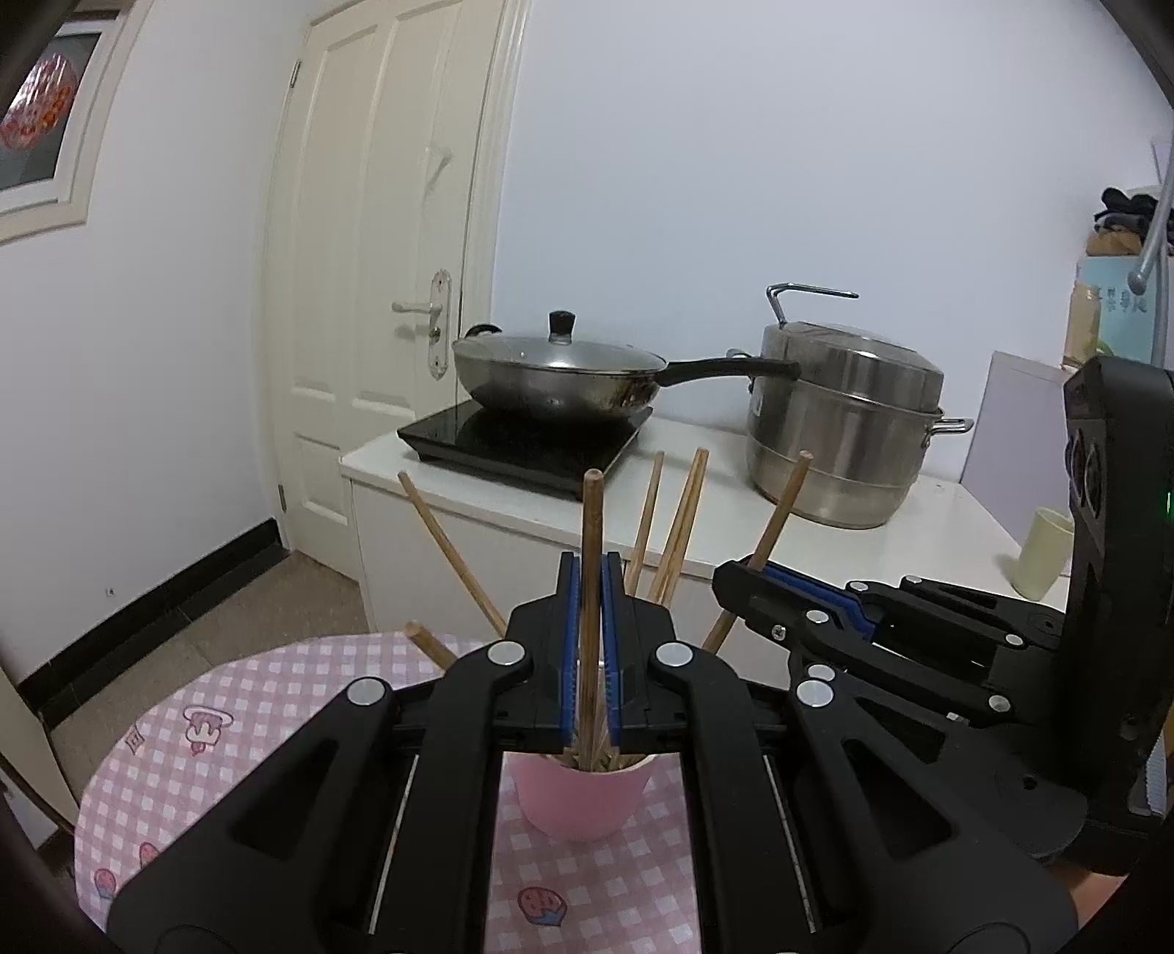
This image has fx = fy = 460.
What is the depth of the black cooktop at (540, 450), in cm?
59.2
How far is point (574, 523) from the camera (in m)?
0.48
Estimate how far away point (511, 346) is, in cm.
62.5
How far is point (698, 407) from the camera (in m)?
0.88
